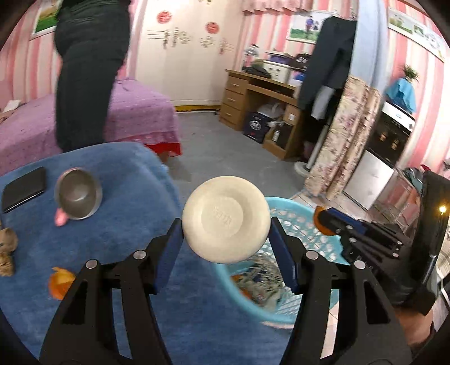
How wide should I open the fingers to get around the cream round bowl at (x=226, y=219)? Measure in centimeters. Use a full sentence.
The cream round bowl at (x=226, y=219) has a width of 5.5 centimeters.
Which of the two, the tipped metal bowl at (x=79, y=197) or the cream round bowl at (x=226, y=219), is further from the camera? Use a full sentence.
Out of the tipped metal bowl at (x=79, y=197) and the cream round bowl at (x=226, y=219), the one further from the camera is the tipped metal bowl.
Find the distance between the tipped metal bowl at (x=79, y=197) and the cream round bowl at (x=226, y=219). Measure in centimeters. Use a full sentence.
Measured point to point, the tipped metal bowl at (x=79, y=197) and the cream round bowl at (x=226, y=219) are 28.3 centimeters apart.
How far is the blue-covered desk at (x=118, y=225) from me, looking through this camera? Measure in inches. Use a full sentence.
The blue-covered desk at (x=118, y=225) lies at roughly 8.4 inches from the camera.
